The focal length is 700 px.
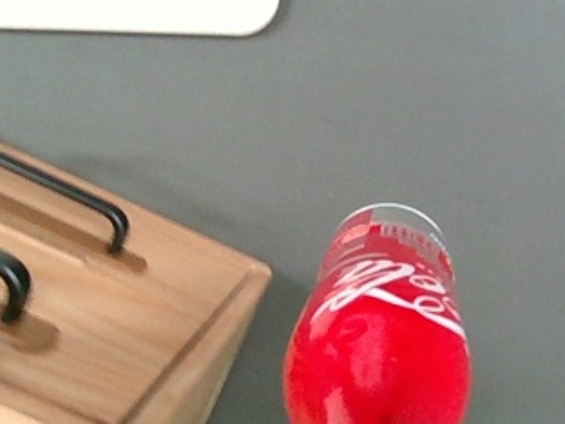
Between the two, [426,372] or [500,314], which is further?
[500,314]

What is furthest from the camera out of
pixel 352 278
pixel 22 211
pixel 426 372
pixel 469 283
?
pixel 469 283

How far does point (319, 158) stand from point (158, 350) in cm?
25.5

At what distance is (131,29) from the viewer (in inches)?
24.09

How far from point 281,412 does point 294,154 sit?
0.246 metres

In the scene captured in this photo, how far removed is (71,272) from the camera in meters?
0.462

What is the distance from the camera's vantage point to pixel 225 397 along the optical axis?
2.207 ft

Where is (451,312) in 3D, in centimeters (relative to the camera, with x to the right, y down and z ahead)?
(4.6, 2.8, 18.7)

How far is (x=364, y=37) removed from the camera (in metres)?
0.585

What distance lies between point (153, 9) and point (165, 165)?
0.426ft

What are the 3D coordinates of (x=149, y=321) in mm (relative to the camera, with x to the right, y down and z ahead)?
(-79, 67, 444)

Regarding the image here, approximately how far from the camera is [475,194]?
0.597m

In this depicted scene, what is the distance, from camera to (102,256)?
50.5cm

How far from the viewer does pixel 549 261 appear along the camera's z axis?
0.599 meters

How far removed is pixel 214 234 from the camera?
641 millimetres

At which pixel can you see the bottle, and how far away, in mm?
[379,361], 160 mm

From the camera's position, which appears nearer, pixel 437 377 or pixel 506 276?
pixel 437 377

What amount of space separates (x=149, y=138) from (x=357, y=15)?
20.8cm
